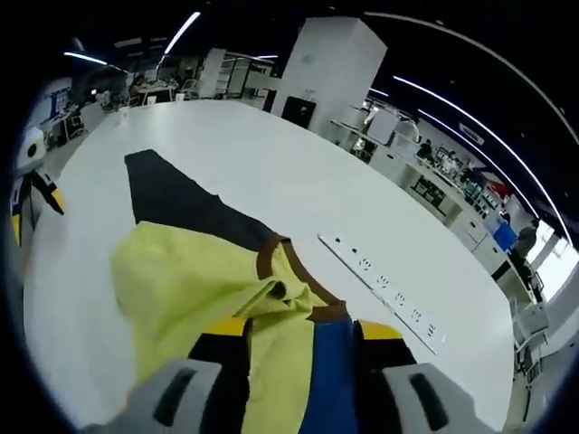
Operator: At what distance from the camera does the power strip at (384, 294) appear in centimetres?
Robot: 26.8 centimeters
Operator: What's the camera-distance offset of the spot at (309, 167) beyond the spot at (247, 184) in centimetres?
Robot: 17.5 centimeters
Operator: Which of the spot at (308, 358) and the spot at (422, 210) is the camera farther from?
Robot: The spot at (422, 210)
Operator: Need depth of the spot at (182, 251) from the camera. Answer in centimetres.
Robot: 20.1 centimeters
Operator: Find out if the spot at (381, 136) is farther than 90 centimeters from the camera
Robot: Yep
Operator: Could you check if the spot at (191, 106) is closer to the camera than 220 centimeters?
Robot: Yep
